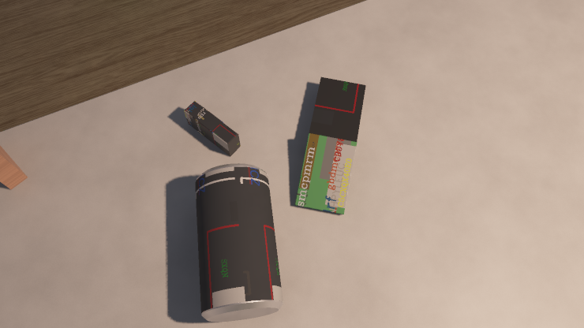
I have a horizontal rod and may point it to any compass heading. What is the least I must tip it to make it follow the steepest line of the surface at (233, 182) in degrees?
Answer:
5
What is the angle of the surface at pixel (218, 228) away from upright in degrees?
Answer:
68
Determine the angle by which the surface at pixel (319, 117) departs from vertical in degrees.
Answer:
90
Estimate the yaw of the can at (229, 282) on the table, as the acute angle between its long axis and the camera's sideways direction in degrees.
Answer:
82
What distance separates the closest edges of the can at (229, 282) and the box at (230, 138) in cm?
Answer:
3.6
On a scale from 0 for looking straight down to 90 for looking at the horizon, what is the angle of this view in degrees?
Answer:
24
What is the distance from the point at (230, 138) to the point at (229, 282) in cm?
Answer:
14.8
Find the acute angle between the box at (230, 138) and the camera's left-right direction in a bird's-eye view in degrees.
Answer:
39
